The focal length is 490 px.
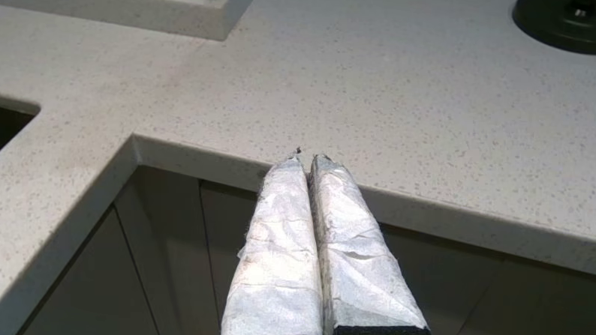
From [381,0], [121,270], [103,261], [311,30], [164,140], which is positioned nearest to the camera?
[164,140]

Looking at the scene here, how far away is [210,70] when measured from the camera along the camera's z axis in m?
0.530

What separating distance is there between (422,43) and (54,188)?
425mm

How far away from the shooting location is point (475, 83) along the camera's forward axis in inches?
20.86

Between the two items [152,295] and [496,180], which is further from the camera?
[152,295]

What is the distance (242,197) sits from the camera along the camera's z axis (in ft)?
1.612

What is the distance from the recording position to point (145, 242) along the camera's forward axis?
1.908 ft

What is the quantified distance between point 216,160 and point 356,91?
0.165m

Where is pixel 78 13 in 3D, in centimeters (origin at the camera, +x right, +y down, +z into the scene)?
(-27.3, -19.0, 60.0)

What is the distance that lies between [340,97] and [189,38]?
7.95 inches

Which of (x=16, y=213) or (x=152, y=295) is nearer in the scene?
(x=16, y=213)

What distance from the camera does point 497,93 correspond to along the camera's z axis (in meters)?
0.518

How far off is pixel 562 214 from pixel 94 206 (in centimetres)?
38.8

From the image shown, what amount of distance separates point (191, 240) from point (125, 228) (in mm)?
92

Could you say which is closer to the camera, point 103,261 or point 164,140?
point 164,140

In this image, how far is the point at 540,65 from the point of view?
56.0 centimetres

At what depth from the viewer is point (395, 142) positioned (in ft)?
1.497

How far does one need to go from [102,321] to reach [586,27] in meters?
0.635

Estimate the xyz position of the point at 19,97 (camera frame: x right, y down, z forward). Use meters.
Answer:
(-0.286, -0.072, 0.486)

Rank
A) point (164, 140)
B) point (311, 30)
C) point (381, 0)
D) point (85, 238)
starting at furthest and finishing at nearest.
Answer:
point (381, 0), point (311, 30), point (164, 140), point (85, 238)

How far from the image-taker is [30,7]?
2.011 feet

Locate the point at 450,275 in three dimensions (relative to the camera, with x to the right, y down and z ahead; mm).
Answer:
(148, 106, 487)

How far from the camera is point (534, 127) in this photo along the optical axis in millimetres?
481
